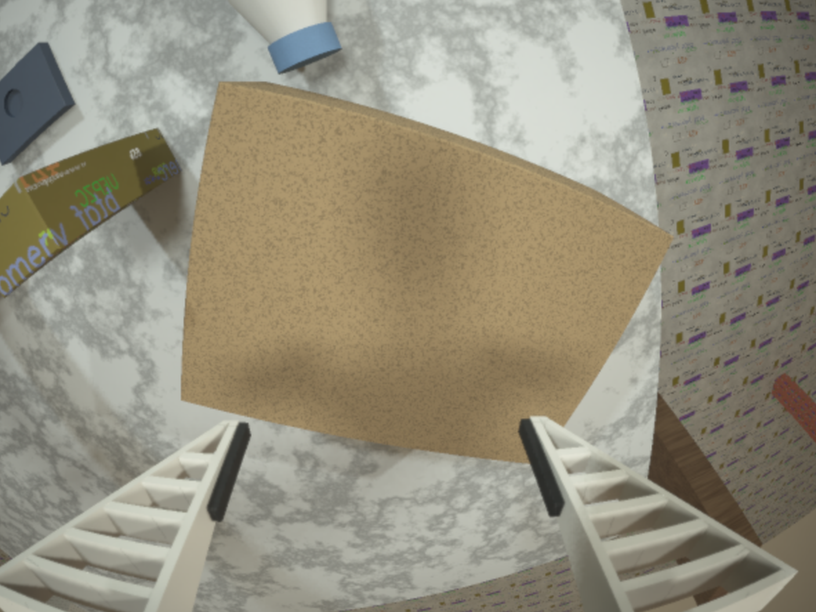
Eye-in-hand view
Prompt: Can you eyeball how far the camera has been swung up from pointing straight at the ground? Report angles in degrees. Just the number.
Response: 29

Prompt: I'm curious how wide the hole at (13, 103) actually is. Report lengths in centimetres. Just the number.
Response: 1.7

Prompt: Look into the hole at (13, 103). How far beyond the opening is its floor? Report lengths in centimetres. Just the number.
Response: 0.3

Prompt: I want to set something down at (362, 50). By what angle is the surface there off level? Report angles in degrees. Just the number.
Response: 0

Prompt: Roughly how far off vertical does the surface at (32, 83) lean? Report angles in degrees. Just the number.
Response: 90

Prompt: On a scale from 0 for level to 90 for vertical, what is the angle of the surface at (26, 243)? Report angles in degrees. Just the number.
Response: 0

